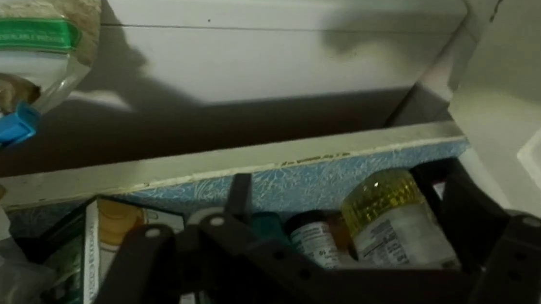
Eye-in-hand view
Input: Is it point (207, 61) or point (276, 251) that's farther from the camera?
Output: Point (207, 61)
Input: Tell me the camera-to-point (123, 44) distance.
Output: ~26.4cm
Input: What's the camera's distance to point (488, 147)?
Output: ~29.5cm
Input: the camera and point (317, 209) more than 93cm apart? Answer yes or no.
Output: No
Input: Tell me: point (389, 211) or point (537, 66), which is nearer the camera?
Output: Point (537, 66)
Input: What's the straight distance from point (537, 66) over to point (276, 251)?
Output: ~22.3cm
